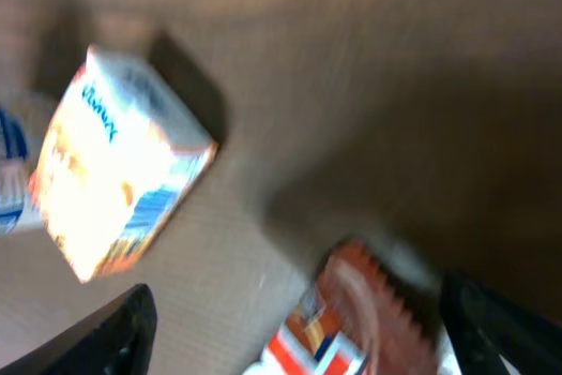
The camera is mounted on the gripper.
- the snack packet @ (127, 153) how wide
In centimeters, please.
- About 4.9 cm.
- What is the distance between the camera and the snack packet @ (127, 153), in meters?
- 0.107 m from the camera.
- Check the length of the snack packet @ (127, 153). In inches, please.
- Approximately 2.8 in.
